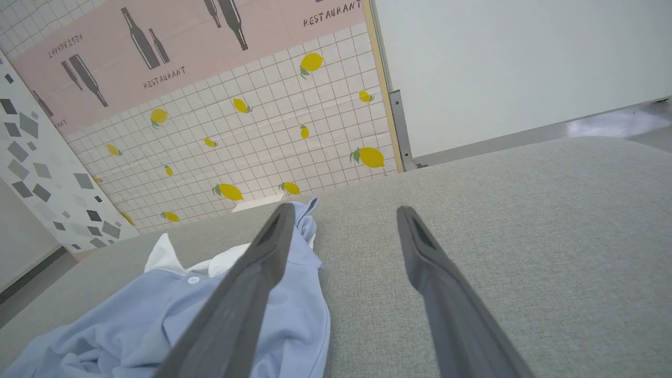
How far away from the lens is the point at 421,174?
404 millimetres

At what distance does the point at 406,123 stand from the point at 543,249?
88.7 centimetres

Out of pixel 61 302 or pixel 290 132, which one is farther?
pixel 290 132

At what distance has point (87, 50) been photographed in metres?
0.829

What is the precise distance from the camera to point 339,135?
90.9 centimetres

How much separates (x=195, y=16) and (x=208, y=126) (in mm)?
346

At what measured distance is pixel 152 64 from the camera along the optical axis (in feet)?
2.766

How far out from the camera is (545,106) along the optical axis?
967 mm

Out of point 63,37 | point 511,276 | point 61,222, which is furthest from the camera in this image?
point 61,222

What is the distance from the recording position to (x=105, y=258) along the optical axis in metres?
0.505

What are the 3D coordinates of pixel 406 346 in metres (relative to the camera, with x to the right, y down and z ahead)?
(0.050, 0.114, 0.183)

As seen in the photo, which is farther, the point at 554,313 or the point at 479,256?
the point at 479,256

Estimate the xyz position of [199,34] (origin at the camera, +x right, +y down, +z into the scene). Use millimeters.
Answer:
(-428, -477, 791)

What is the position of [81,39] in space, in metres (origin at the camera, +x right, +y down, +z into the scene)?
(-0.851, -0.495, 0.811)

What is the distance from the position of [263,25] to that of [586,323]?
0.920 m

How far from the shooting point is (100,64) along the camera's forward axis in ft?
2.788

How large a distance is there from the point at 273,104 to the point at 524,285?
33.53 inches

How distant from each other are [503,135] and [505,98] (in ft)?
0.492

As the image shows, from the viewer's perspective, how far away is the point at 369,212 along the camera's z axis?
34.7cm

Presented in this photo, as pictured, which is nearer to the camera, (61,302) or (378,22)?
(61,302)

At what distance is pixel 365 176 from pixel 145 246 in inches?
27.24

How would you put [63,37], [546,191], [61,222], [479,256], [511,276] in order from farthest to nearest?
[61,222], [63,37], [546,191], [479,256], [511,276]

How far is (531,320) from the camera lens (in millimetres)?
173
